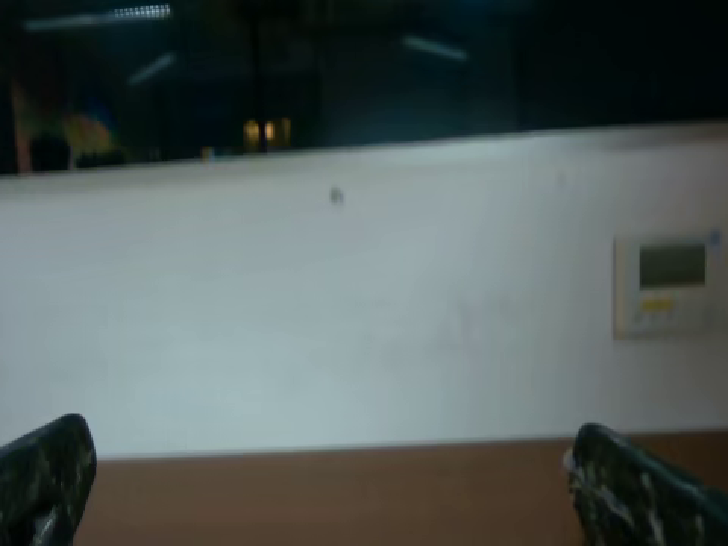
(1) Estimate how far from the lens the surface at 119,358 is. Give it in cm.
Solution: 65.1 cm
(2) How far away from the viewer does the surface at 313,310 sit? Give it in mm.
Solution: 649 mm
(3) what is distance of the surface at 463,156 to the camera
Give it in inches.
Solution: 24.8 in
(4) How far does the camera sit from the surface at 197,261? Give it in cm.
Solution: 63.8 cm
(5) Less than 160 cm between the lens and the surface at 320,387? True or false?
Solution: true
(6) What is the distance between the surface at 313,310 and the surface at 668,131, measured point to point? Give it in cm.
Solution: 50.0 cm
